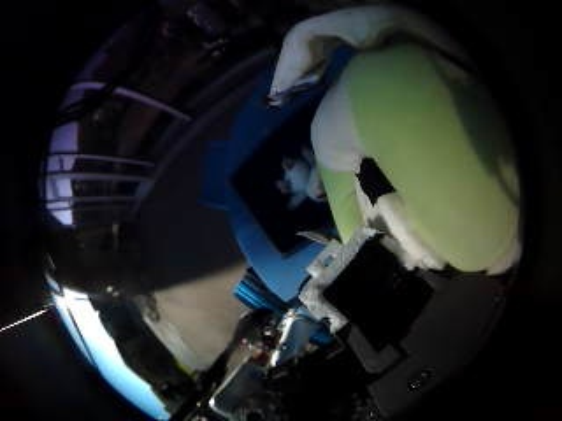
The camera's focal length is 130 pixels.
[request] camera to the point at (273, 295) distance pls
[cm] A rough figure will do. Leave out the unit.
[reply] 45
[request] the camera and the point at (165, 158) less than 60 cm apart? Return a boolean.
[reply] false
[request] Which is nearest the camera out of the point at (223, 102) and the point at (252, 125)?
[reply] point at (252, 125)
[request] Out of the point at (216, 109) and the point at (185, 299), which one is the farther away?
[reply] point at (185, 299)
